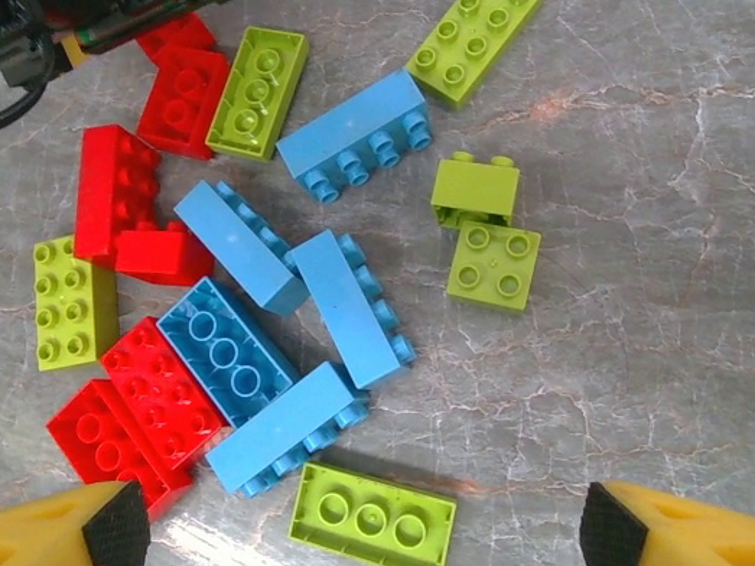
If the image's left-right axis were kept as is, which side of the light-blue brick at x=365, y=133 would the long yellow-green three-by-two brick at x=497, y=3 be on: left or right? Answer: Right.
If the light-blue brick at x=365, y=133 drifted to the right in the image and the long yellow-green three-by-two brick at x=497, y=3 didn't move, would the two get closer horizontally? Answer: Yes.
